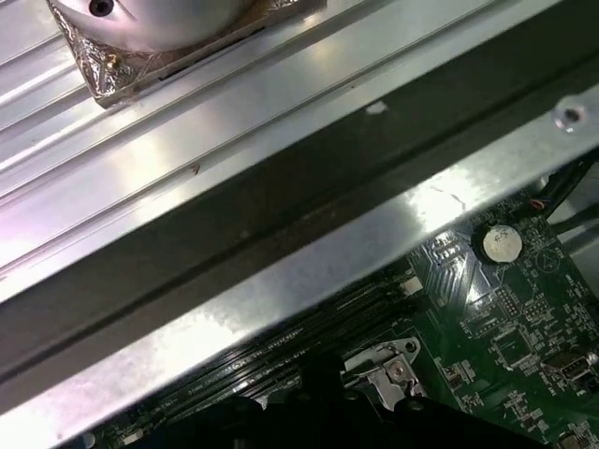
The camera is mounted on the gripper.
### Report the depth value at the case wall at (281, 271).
I'd estimate 0.046 m.

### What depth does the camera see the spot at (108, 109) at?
0.231 m from the camera.

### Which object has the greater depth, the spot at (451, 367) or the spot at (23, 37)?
Probably the spot at (23, 37).

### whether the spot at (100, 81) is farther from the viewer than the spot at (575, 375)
yes

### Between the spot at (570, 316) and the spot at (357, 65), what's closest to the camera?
The spot at (570, 316) is nearer.

